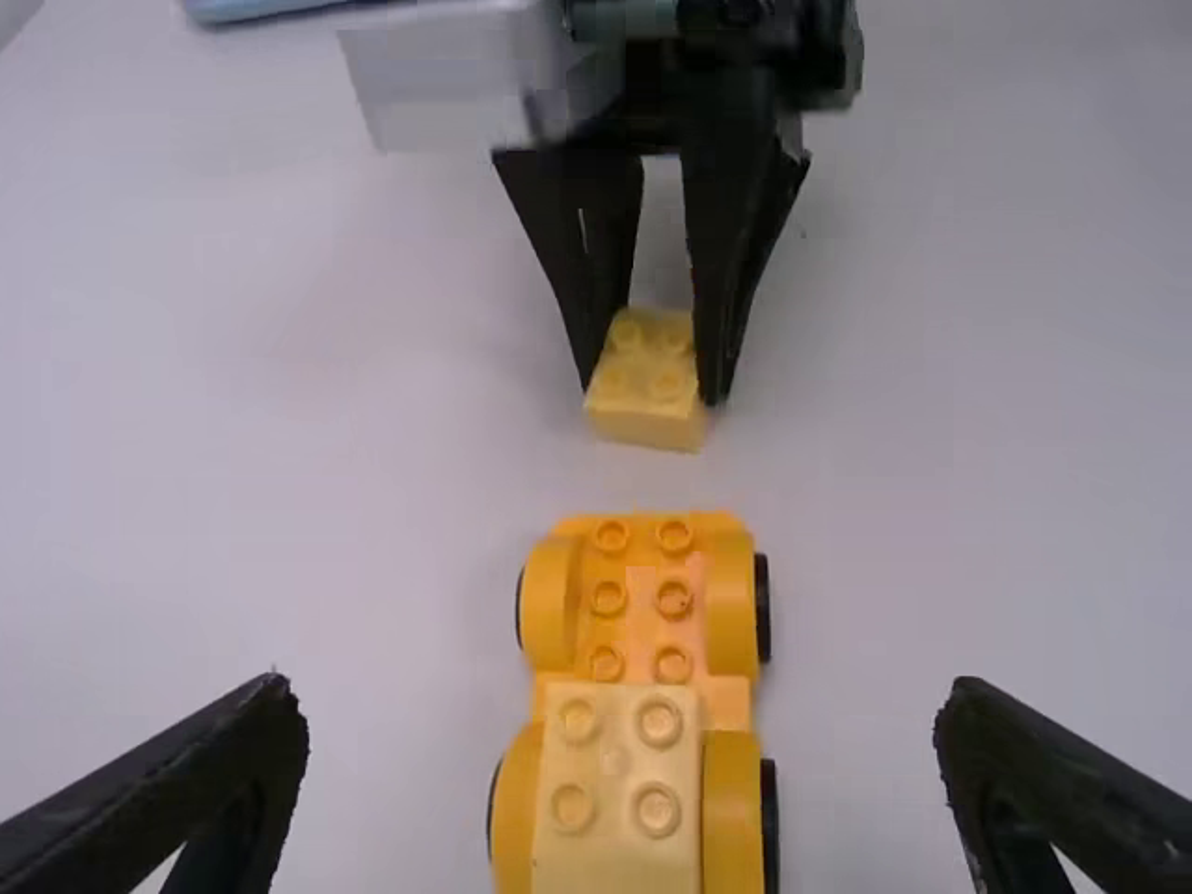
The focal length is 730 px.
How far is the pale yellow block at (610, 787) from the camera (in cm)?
14.1
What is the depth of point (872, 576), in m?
0.191
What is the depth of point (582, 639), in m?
0.171
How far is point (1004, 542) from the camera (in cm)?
18.9
